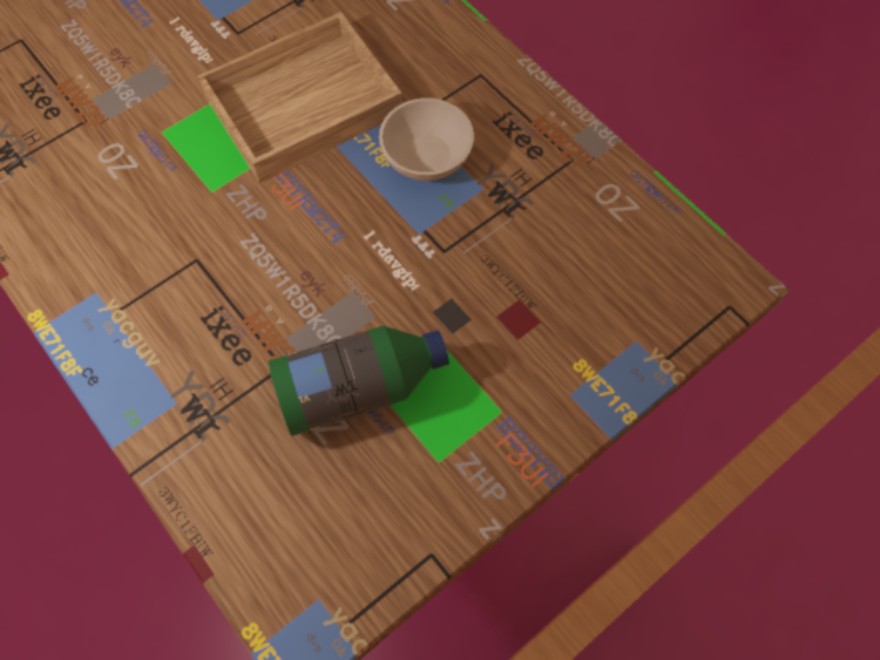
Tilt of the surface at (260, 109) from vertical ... 90°
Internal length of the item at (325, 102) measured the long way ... 14.6 cm
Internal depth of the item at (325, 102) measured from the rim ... 2.6 cm
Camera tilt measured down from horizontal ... 65°
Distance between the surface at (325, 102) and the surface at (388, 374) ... 31.9 cm
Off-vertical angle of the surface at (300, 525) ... 90°
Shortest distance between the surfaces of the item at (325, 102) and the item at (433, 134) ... 1.3 cm
